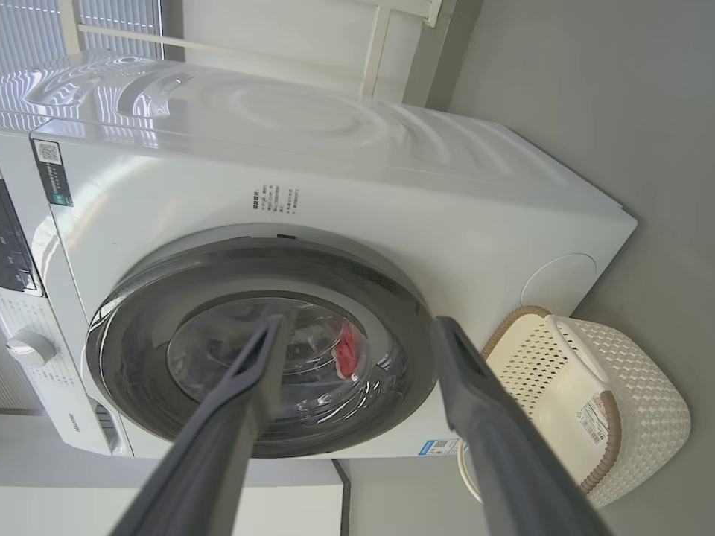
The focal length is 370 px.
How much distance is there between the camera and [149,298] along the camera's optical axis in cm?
38.7

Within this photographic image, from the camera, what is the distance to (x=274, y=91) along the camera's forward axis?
0.604 metres

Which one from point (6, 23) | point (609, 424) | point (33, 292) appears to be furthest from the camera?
point (6, 23)

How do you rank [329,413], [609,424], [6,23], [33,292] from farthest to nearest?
[6,23]
[329,413]
[33,292]
[609,424]

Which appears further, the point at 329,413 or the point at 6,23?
the point at 6,23

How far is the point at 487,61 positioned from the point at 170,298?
2.919 ft

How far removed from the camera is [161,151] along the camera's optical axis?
1.117ft

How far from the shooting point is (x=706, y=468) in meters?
0.376

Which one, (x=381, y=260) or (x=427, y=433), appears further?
(x=427, y=433)

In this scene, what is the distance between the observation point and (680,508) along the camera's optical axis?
0.396m

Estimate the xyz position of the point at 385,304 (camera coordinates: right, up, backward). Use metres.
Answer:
(0.032, -0.042, -0.422)

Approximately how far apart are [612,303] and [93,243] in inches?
25.83

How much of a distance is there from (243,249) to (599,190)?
51.5 centimetres

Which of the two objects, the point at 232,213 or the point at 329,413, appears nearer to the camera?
the point at 232,213

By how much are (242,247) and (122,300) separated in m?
0.145

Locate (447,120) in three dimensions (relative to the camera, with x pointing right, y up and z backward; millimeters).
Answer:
(175, 285, -707)

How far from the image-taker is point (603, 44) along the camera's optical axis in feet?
1.823

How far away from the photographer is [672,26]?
1.458 ft

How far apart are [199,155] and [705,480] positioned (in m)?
0.620

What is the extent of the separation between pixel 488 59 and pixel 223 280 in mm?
847

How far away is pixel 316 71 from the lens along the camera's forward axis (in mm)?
1063

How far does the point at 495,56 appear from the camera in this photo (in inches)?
33.54

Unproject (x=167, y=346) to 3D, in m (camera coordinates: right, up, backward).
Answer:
(-0.252, -0.105, -0.477)
